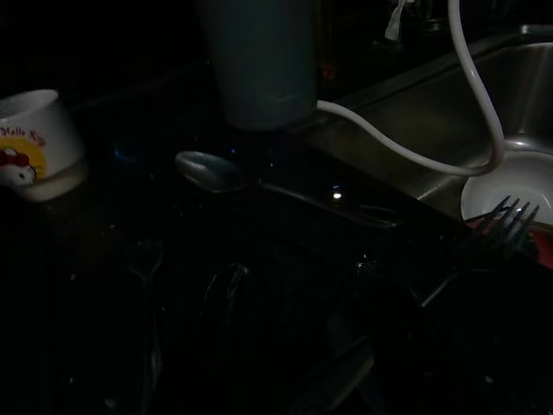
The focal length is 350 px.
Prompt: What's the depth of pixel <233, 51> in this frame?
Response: 33.0 centimetres

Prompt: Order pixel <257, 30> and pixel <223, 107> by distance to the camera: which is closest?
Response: pixel <257, 30>

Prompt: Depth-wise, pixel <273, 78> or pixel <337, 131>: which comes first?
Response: pixel <273, 78>

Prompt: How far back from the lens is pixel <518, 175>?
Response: 48.6 centimetres

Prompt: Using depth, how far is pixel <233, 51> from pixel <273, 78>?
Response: 4.5 centimetres

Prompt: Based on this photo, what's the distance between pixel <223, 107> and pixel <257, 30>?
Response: 9.6 centimetres

